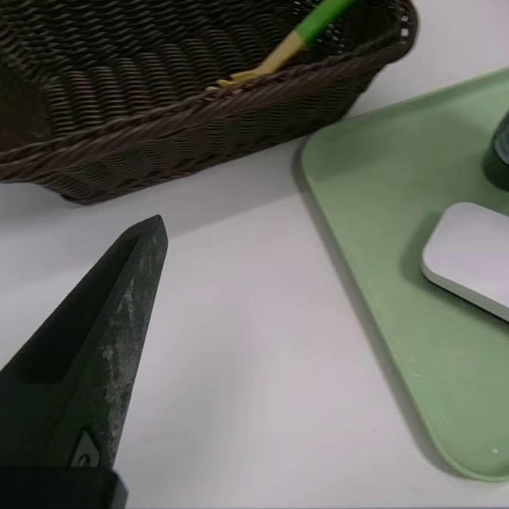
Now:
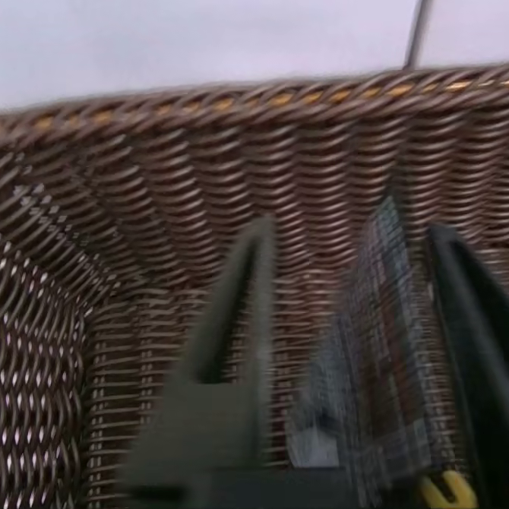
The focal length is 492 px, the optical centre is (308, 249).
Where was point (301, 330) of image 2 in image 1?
[163, 74]
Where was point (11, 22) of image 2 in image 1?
out of view
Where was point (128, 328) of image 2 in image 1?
[64, 93]
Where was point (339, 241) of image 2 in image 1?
[173, 22]
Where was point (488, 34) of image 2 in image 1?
out of view
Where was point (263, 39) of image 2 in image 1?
out of view
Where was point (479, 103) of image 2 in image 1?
out of view
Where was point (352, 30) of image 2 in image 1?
out of view
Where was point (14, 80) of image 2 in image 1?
out of view
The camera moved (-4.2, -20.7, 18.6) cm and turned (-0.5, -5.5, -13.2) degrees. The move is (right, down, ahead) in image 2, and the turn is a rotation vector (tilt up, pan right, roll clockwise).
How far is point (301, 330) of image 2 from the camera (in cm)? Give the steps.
In image 1: (163, 74)
Lens distortion: small
Corrected for the turn = (163, 74) rotated by (0.5, 5.5, 13.2) degrees = (255, 50)
Parallax in y = 50 - 330 = -280 px
Pixels from centre = 50 - 249 = -199 px
Depth = (focal length × move down - pixels from centre × move ahead) / parallax = (492 × (-20.7) - (-199) × 18.6) / (-280) = (-10184.4 - (-3701.4)) / (-280) = -6483 / (-280) = 23.2 cm
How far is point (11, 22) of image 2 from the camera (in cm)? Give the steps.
In image 1: out of view, so can't triangulate
Estimated depth ≈ 14.4 cm
